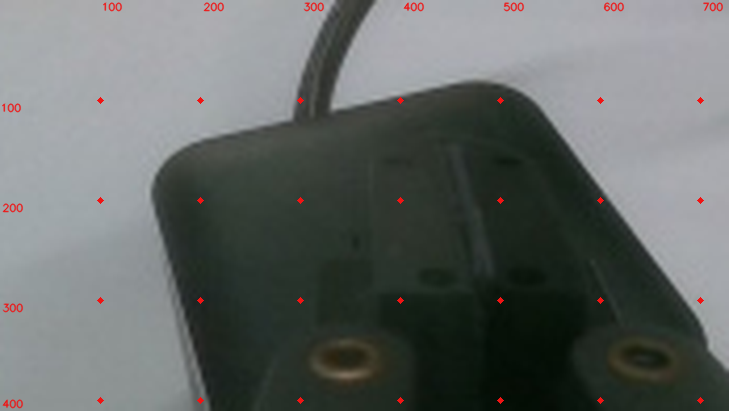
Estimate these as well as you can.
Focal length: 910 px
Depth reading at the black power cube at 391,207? About 0.090 m
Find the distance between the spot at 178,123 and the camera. About 0.216 m
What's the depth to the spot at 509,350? About 0.079 m
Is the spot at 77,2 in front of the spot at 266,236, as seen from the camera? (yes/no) No
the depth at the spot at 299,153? About 0.130 m
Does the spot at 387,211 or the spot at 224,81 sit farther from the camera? The spot at 224,81
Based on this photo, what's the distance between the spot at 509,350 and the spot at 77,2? About 0.204 m
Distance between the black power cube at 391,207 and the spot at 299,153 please About 0.042 m
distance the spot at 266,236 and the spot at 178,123 About 0.105 m
